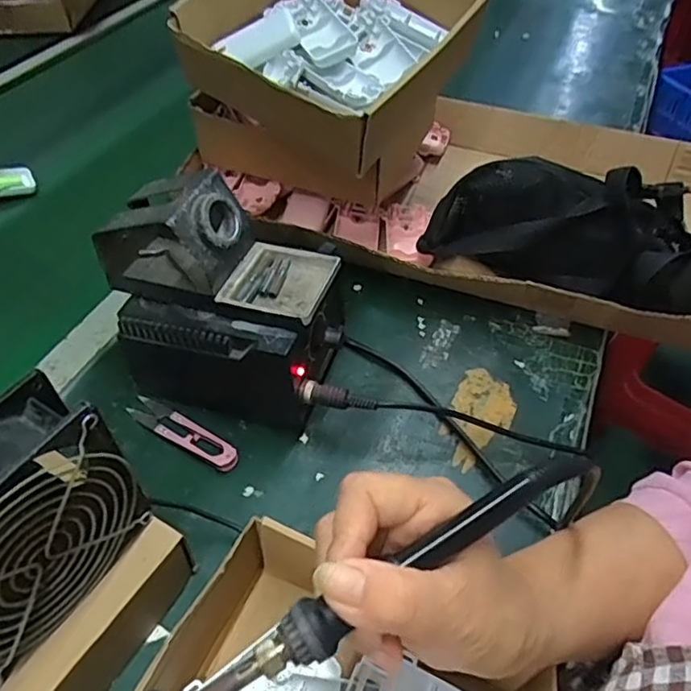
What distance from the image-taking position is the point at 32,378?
0.290m

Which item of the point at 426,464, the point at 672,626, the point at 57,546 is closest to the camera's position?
the point at 672,626

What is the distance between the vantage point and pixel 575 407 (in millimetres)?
497

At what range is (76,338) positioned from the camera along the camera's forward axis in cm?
53.2

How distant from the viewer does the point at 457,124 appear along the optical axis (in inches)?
29.45

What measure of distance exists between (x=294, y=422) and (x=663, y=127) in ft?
5.467

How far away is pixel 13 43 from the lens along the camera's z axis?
101.0 centimetres

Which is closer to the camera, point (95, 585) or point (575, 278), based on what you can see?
point (95, 585)

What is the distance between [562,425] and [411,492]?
0.276 metres

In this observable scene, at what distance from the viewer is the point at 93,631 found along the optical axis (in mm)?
327

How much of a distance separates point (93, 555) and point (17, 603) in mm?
45

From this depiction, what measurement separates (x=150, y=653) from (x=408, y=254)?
40.4 centimetres

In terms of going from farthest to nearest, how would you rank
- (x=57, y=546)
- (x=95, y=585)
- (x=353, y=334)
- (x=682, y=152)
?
(x=682, y=152) → (x=353, y=334) → (x=95, y=585) → (x=57, y=546)

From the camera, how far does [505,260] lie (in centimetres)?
55.1

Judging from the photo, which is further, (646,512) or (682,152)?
(682,152)

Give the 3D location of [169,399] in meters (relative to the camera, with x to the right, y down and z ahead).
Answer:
(-0.143, 0.044, 0.492)

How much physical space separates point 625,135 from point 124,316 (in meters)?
0.578

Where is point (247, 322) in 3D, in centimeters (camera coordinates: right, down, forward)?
(-6.9, -1.6, 42.6)

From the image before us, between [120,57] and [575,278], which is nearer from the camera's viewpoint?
[575,278]

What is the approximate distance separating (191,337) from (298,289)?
0.084 meters

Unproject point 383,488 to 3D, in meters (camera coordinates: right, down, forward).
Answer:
(0.016, 0.058, 0.247)

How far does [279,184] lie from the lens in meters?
0.631

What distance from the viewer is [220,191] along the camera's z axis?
42.3cm
